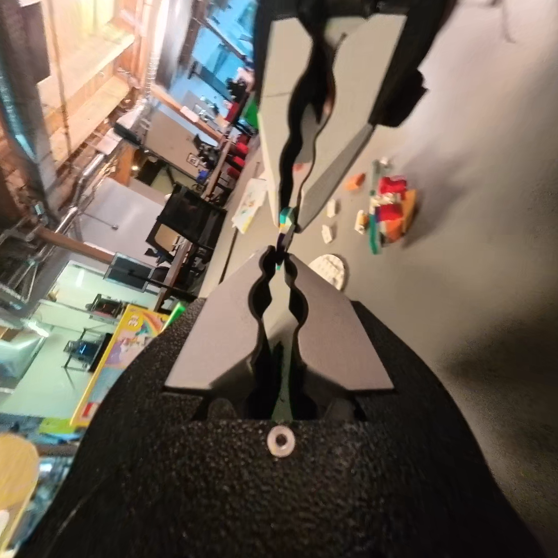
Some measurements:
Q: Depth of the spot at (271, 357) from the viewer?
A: Its depth is about 24.2 cm.
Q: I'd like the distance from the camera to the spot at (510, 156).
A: 13.4 cm, roughly.
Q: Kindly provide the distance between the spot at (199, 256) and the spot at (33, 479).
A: Close to 216.5 cm.
